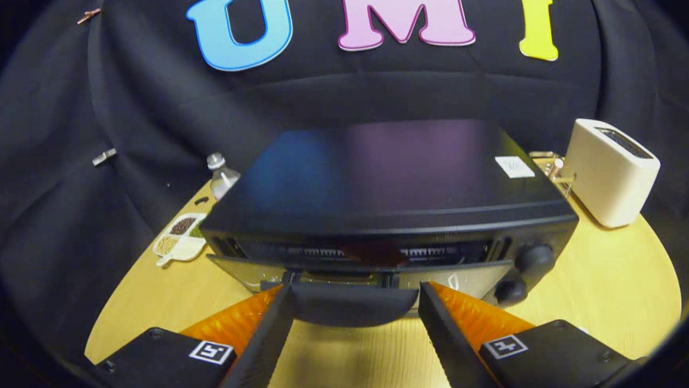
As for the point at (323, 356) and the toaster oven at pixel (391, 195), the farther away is the point at (323, 356).
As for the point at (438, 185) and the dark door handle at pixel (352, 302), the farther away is the point at (438, 185).
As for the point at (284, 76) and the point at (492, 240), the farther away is the point at (284, 76).
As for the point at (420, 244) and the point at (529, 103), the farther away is the point at (529, 103).
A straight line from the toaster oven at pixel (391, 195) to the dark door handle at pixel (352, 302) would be 10 centimeters long.
